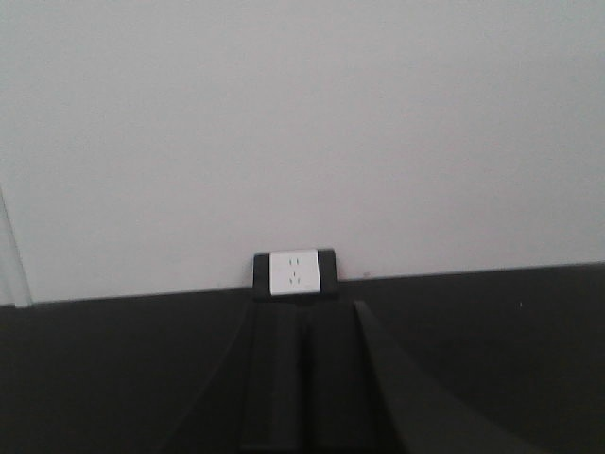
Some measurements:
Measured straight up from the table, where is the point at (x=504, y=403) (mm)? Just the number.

0

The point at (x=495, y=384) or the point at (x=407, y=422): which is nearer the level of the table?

point at (x=495, y=384)

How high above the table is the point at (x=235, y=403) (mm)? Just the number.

350

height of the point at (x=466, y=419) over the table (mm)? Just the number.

351

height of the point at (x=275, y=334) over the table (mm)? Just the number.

348

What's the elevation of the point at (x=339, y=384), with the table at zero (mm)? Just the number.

346

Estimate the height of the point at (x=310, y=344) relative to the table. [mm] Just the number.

346

